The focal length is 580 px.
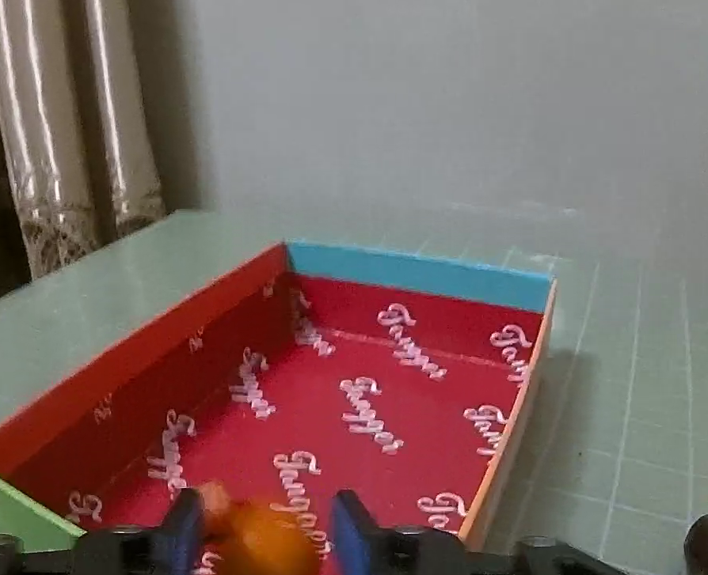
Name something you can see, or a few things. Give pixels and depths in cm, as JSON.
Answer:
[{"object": "box", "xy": [142, 385], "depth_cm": 25.2}, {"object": "motion-blurred orange fruit", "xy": [269, 563], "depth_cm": 12.9}]

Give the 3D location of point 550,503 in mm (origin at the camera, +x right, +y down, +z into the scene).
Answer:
(84, 86, 224)

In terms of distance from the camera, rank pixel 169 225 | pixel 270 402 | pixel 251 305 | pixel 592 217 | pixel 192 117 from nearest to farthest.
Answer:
1. pixel 270 402
2. pixel 251 305
3. pixel 592 217
4. pixel 169 225
5. pixel 192 117

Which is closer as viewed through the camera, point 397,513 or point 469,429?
point 397,513

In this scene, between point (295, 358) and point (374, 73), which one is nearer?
point (295, 358)

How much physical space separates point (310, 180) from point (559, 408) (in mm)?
414

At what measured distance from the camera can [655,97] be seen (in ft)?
1.43

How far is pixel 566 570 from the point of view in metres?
0.08

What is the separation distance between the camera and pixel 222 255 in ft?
1.68

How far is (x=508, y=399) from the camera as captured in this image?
289mm

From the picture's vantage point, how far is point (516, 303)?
0.30 m

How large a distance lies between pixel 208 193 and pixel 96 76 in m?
0.20

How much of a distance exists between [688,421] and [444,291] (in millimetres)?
151

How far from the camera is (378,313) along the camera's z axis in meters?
0.34

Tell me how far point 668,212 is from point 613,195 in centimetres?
5.2

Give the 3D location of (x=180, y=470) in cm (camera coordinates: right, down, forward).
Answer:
(-7.5, 8.0, 24.4)

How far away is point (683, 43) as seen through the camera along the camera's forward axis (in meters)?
0.41

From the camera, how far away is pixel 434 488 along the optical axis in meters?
0.23
